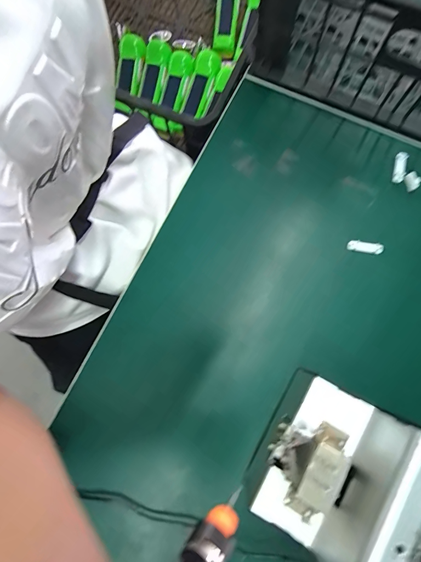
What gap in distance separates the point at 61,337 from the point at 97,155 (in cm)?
26.7

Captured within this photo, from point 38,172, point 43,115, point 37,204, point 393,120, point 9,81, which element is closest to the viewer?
point 9,81

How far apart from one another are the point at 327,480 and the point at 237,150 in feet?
1.194

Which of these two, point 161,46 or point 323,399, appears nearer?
point 323,399

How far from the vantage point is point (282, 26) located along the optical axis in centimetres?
34.5

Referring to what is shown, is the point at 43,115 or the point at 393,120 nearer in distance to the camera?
the point at 43,115

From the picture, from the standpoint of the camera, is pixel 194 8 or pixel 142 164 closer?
pixel 142 164

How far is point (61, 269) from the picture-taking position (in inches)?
12.98

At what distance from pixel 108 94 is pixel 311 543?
0.432 m

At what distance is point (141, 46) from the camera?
2.116 feet

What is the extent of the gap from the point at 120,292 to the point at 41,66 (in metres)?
0.269

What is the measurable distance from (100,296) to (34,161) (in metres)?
0.203

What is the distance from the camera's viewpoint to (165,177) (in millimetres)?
466

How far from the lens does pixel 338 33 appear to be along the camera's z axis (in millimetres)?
426

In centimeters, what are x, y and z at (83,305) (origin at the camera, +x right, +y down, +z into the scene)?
(-17.0, 3.3, 42.5)

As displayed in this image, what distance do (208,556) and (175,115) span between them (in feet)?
1.758

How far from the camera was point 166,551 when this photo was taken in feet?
1.046

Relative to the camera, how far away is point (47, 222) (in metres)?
0.331

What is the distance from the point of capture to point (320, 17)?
427 millimetres

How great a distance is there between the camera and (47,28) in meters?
0.203

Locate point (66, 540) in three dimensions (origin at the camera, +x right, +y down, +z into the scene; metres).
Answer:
(-0.092, 0.166, 0.205)

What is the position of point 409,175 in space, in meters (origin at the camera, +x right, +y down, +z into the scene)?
(0.238, -0.126, 0.382)

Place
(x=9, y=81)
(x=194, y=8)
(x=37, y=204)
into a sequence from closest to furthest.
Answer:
1. (x=9, y=81)
2. (x=37, y=204)
3. (x=194, y=8)
